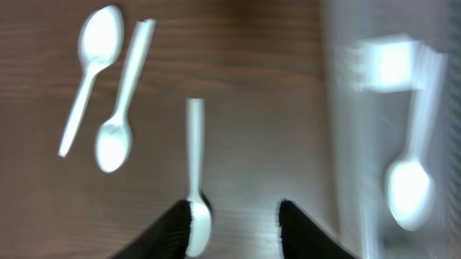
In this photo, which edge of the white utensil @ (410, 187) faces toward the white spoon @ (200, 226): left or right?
left
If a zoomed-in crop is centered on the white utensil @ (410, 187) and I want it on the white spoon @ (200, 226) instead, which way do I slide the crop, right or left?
left
